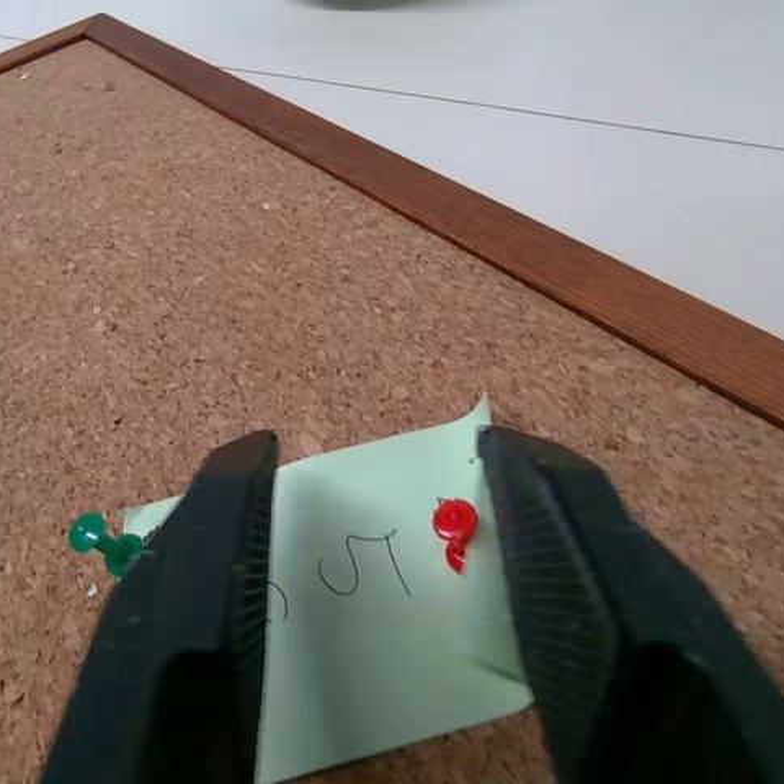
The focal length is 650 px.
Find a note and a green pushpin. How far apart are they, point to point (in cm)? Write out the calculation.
Note: at (373, 665), depth ≈ 9.4 cm
Green pushpin: at (89, 534), depth ≈ 9.9 cm
Gap across the image ≈ 4.7 cm
Depth gap = 9.9 - 9.4 = 0.5 cm
Straight-line distance = √(gap across the image² + depth gap²) = √(4.7² + 0.5²) = 4.7 cm
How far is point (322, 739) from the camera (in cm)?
8.8
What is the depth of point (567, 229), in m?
0.171
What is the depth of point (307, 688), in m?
0.093
